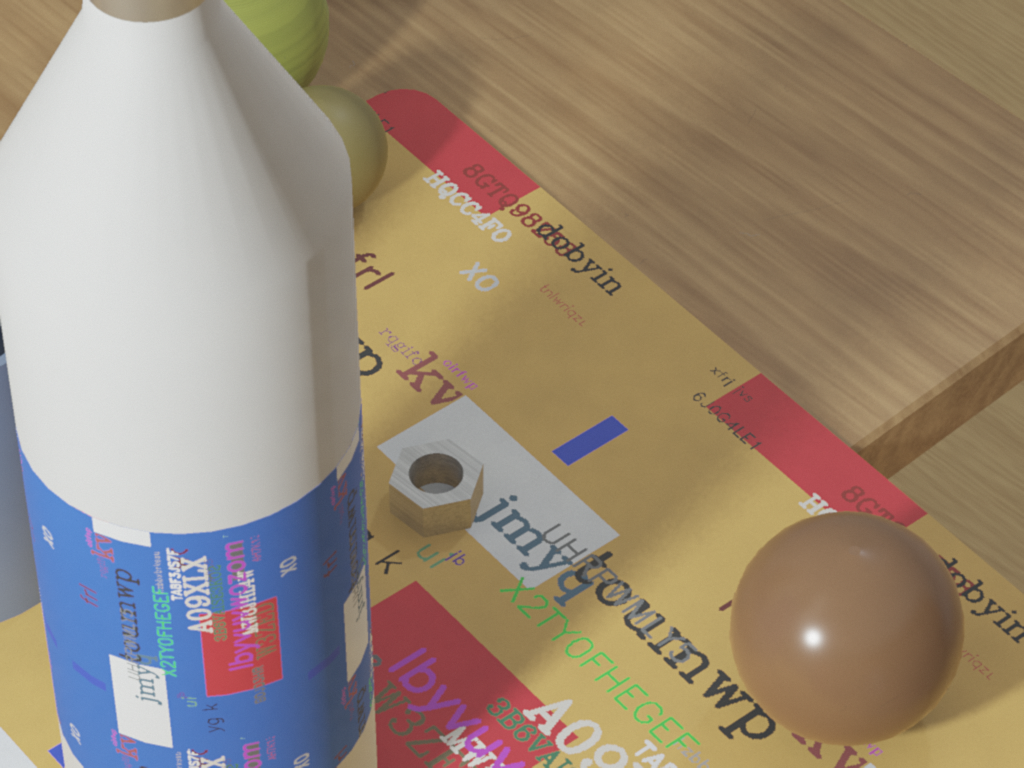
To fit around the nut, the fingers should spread 28 mm.
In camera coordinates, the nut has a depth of 1114 mm.
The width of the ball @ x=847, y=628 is 66 mm.
